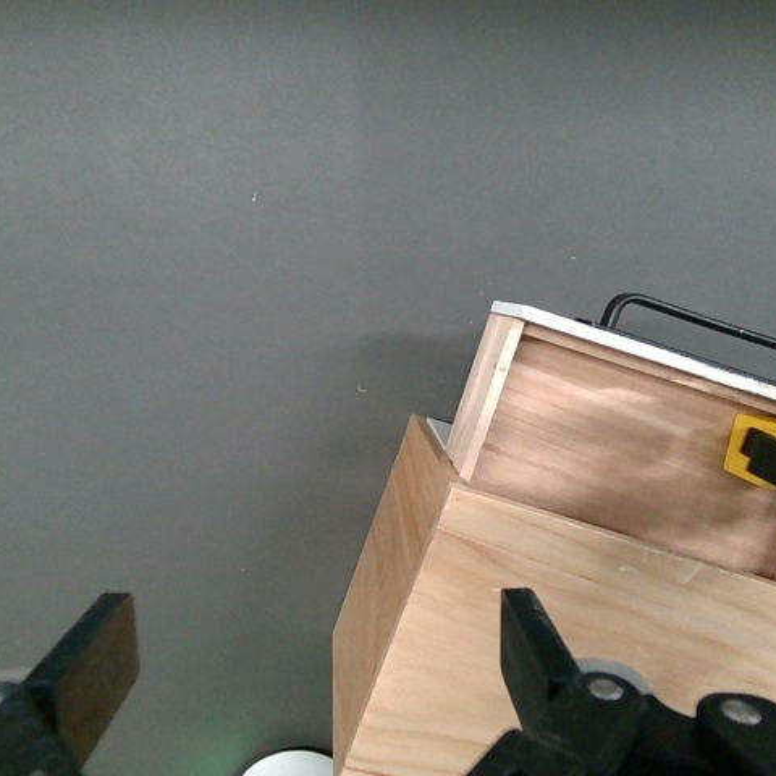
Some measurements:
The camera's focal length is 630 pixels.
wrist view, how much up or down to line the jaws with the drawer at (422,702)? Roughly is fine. down by 18 centimetres
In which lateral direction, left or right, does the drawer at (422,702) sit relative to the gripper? right
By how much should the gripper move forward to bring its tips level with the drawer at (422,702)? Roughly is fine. ~27 centimetres
